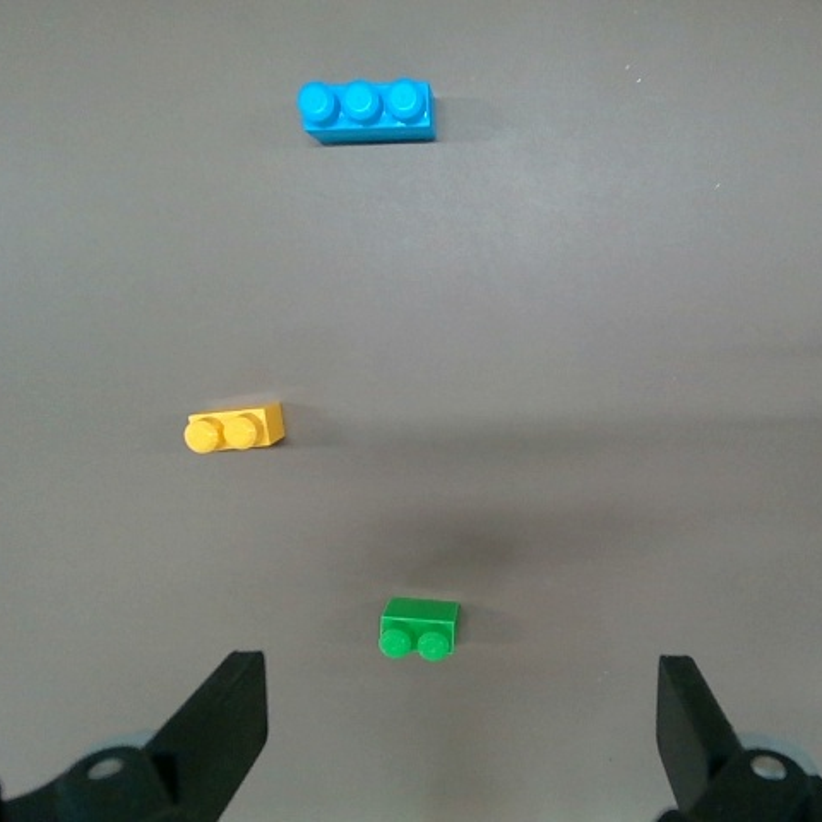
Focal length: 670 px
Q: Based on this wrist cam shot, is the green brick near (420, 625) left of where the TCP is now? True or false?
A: True
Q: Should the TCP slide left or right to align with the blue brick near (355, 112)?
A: The blue brick near (355, 112)? left.
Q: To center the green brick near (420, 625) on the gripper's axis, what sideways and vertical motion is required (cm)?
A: You'd move 6.4cm to the left and 14.8cm down.
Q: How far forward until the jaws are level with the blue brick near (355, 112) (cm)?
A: Close to 33.7cm.
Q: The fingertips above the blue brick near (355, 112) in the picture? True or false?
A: False.
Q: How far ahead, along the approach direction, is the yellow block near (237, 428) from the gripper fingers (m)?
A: I'd say 0.356m.
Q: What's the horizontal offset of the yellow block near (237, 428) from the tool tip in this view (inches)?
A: I'd say 7.9in to the left.
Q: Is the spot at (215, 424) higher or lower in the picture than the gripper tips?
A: The spot at (215, 424) is higher in the picture.
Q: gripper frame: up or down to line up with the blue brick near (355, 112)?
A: Shift up.
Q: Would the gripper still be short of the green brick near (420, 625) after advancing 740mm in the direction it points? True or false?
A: False
